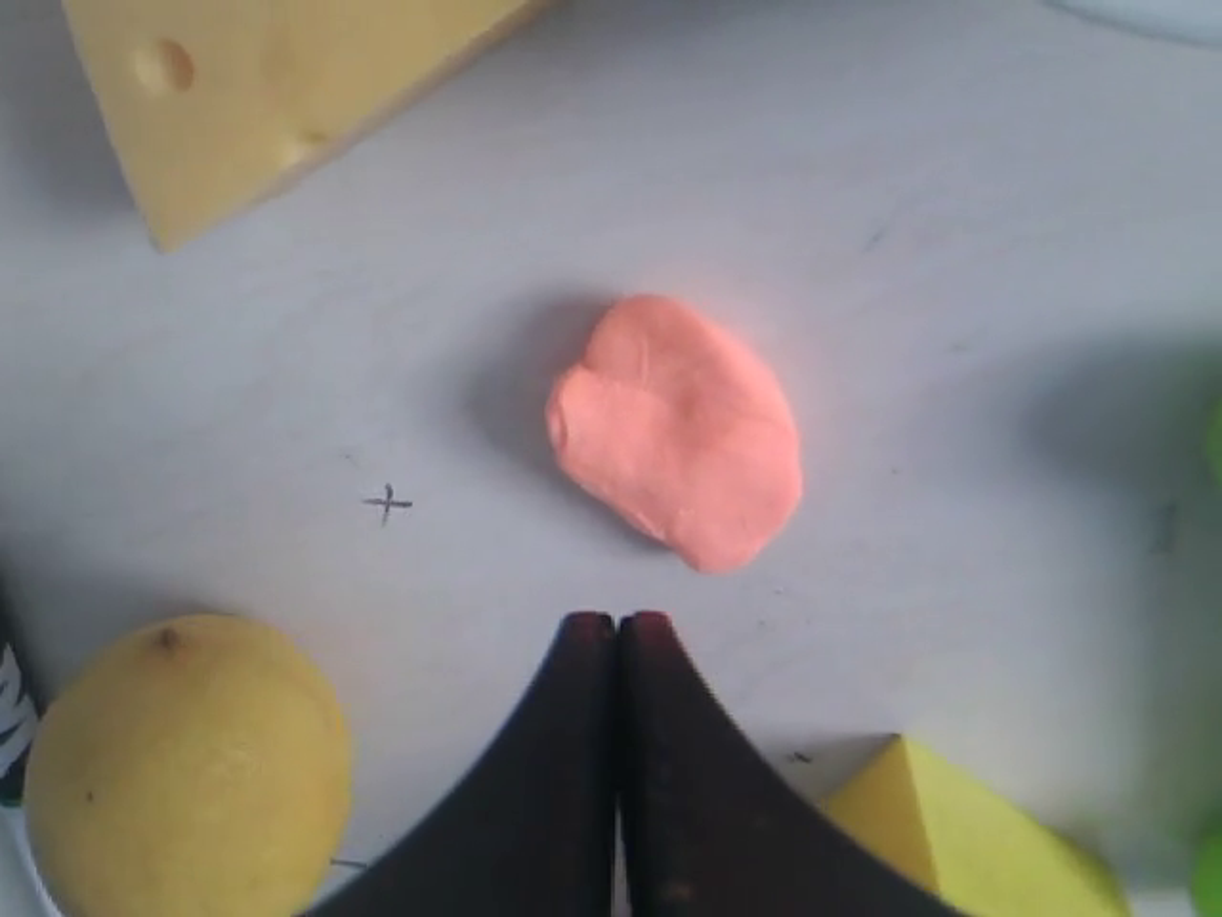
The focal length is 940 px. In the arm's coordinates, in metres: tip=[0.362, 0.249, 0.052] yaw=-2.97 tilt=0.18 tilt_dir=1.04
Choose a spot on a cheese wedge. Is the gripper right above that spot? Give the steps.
Cheese wedge: pixel (226, 96)
Where the gripper would land: (648, 468)
Gap right in the image ~ -0.063 m
Gap up in the image ~ 0.062 m
Image right, in the arm's axes = (cos(yaw), sin(yaw)) = (cos(-2.97), sin(-2.97)) = (-0.985, -0.171)
Image up, in the arm's axes = (-sin(yaw), cos(yaw)) = (0.171, -0.985)
Move = gap right * image right + gap up * image up = -0.063 * (-0.985, -0.171) + 0.062 * (0.171, -0.985) = (0.073, -0.050) m
Target = tip + move = (0.362, 0.249) + (0.073, -0.050) = (0.435, 0.199) m
Length of the move = sqrt(0.073**2 + (-0.050)**2) = 0.088 m
Lined up (within 0.02 m)? 0.088 >= 0.02, so no
